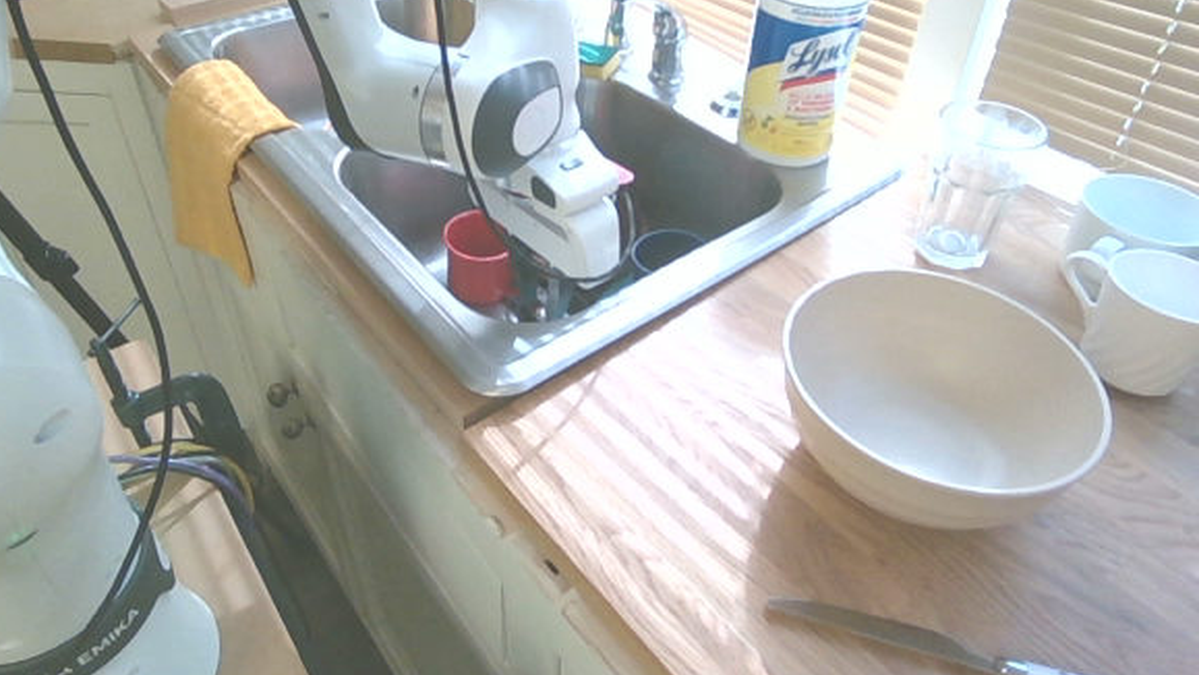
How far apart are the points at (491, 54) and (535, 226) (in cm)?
20.7
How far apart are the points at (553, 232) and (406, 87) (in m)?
0.203
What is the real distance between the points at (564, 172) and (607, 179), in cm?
3.8
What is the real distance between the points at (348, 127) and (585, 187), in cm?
19.8
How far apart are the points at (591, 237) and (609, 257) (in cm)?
3.4
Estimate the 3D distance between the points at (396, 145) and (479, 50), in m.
0.099
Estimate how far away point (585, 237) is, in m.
0.689
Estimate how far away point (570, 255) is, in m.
0.722
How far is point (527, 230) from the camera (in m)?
0.775
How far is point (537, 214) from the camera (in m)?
0.748
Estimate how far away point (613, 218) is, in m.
0.703
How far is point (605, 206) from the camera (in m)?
0.700
